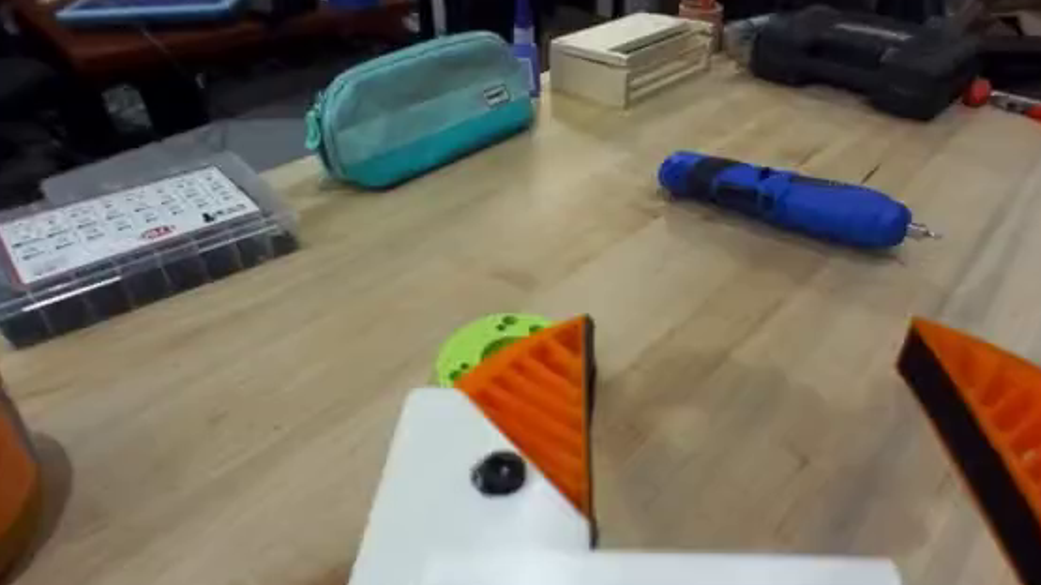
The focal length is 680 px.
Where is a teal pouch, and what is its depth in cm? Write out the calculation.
Pixel: (411, 98)
Edges: (397, 51), (442, 164)
Apparent size = √((442 − 397)² + (164 − 51)²) = 122 px
Real size ≈ 10.4 cm
Depth = focal length × real size ÷ apparent size = 680 × 10.4 ÷ 122 = 58.0 cm
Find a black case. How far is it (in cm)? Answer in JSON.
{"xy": [871, 53], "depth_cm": 77.7}
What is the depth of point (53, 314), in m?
0.432
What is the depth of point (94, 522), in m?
0.332
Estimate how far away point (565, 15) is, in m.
3.019
